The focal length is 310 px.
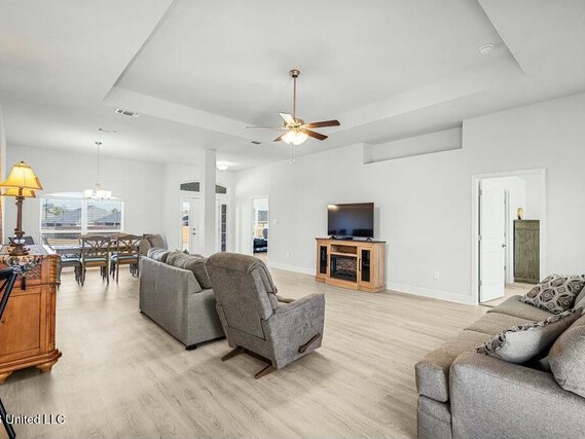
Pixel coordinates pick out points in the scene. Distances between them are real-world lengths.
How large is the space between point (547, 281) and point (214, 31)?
4236mm

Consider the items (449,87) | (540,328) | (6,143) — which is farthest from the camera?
(6,143)

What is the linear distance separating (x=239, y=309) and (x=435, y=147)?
4.70 metres

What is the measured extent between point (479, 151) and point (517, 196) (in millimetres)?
2863

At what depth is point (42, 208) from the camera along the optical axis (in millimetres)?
7493

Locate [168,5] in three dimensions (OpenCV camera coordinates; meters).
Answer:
(-0.97, -1.68, 2.47)

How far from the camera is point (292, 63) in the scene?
374 centimetres

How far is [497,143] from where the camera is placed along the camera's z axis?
450cm

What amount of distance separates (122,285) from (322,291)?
12.5 feet

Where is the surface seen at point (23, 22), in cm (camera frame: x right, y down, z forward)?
(-227, -167, 271)

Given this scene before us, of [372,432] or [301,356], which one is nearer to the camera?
[372,432]

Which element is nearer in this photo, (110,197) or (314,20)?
(314,20)

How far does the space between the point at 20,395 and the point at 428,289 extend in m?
5.27

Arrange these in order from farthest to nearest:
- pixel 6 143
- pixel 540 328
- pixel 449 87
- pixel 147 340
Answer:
1. pixel 6 143
2. pixel 449 87
3. pixel 147 340
4. pixel 540 328

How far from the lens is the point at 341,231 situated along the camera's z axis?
6.43m

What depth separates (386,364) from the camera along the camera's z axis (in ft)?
9.12

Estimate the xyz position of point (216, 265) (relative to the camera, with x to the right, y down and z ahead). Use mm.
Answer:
(-630, 385, 2609)

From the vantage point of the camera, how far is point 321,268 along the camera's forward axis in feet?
21.9

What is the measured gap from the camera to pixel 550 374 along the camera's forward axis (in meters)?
1.42

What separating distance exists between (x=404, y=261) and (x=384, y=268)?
441 millimetres

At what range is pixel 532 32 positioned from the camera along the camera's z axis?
2680 millimetres

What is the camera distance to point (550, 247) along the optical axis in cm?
407

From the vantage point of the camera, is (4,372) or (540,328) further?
(4,372)
